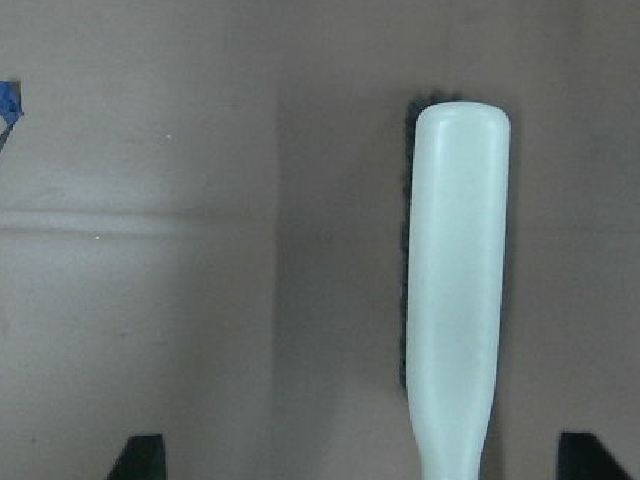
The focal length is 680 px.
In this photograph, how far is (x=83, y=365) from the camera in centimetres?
34.2

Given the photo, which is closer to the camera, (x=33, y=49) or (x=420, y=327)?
(x=420, y=327)

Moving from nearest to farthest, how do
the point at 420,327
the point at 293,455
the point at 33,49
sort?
the point at 420,327 < the point at 33,49 < the point at 293,455

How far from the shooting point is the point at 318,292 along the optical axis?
0.340 m

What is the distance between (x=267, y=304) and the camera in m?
0.340

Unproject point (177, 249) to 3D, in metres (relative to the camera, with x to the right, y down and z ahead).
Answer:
(-0.070, 0.005, 0.335)

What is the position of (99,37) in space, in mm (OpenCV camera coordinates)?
(-105, -97, 321)

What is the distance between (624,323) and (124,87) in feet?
0.896

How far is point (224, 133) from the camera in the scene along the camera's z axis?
0.328m

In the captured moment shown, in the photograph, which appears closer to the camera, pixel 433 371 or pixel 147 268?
pixel 433 371

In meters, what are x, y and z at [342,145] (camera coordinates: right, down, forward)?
(0.011, -0.046, 0.331)

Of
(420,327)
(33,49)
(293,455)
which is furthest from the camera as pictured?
(293,455)

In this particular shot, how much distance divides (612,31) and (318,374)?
221 millimetres

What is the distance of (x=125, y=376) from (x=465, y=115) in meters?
0.207

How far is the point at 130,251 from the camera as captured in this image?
1.099 ft

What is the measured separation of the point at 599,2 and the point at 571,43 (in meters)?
0.024

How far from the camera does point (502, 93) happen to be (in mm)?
329

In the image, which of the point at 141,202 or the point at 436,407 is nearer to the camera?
the point at 436,407

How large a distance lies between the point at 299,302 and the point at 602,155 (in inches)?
6.52

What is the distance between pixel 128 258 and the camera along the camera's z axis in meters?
0.335

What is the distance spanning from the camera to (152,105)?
0.326m

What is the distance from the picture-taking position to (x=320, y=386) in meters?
0.346

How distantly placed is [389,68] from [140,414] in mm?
211
